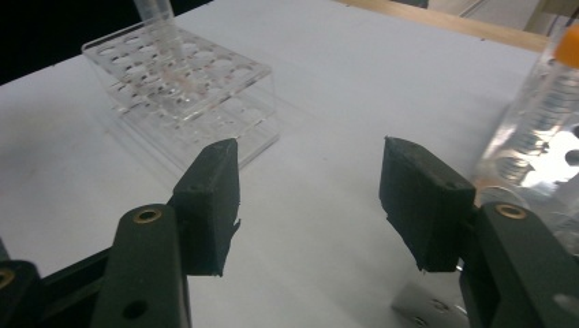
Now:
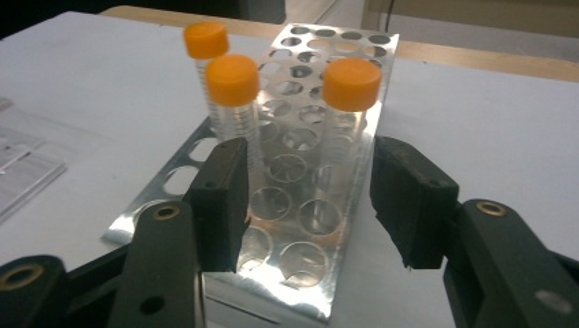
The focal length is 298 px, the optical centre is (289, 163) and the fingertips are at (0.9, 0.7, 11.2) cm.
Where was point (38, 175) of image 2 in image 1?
[257, 141]
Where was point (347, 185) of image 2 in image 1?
out of view
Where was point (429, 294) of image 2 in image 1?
out of view
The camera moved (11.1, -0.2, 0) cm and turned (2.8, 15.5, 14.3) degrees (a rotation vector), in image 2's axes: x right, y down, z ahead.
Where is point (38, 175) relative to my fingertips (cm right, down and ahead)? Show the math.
Same point in image 1: (257, 141)
Lens distortion: small
Corrected for the turn = (257, 141) rotated by (-2.8, -15.5, -14.3) degrees = (169, 174)
Disparity in x = 169 - 38 = 131 px
Pixels from centre = 169 - 289 = -120 px
Depth = (focal length * move right - pixels from centre * move ahead) / disparity = (298 * 11.1 - (-120) * 0) / 131 = (3307.8 - 0) / 131 = 3307.8 / 131 = 25.3 cm
Right of the camera ~ -21.5 cm
Down from the camera ~ 1.0 cm
From the fingertips = (right, down, depth) - fingertips = (-21.5, 1.0, 25.3) - (0.9, 0.7, 11.2) = (-22.4, 0.3, 14.1) cm
Between the fingers? no
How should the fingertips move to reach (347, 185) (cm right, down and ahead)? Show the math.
Same point in image 1: out of view, so can't triangulate
Estimated depth ~ 14.3 cm
Right of the camera = (x - centre x) * depth / focal length = (347 - 289) * 14.3 / 298 = 2.8 cm
Down from the camera = (y - centre y) * depth / focal length = (185 - 163) * 14.3 / 298 = 1.1 cm
From the fingertips = (right, down, depth) - fingertips = (2.8, 1.1, 14.3) - (0.9, 0.7, 11.2) = (1.9, 0.4, 3.1) cm
Between the fingers? no
